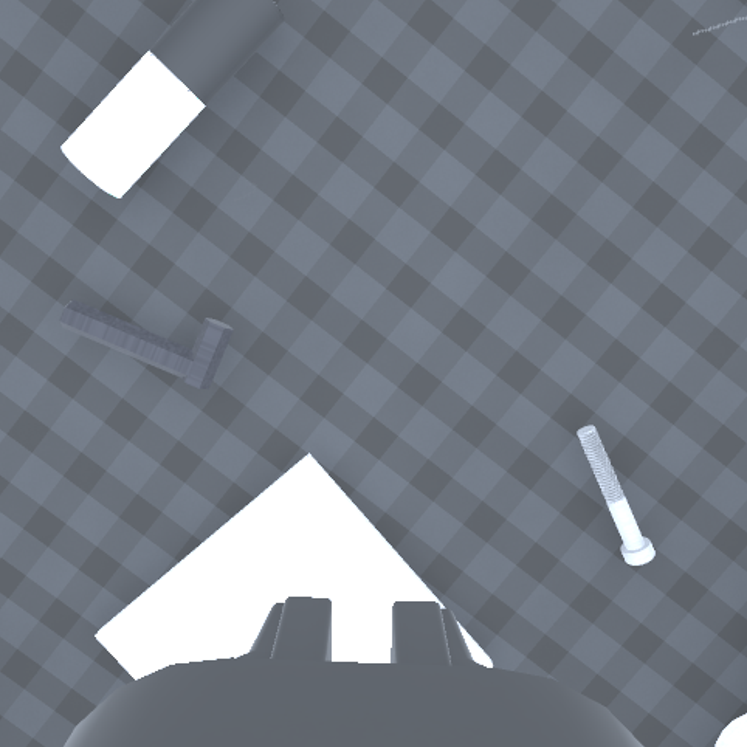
1. Tell me the distance from the viewpoint to the battery. Measure in mm.
About 207 millimetres.
2. Can you tell me the distance from the gripper's fingers to the bolt at <616, 499>? Measure in mm.
About 118 millimetres.
3. How much left-right adjustment before the fingers are lined up with the battery? Measure in mm.
52 millimetres left.
4. Is my hand nearer to pixel <606, 161> or to pixel <504, 526>?
Pixel <504, 526>.
5. Tell me the gap between the fingertips and the tile. Measure in mm.
About 99 millimetres.
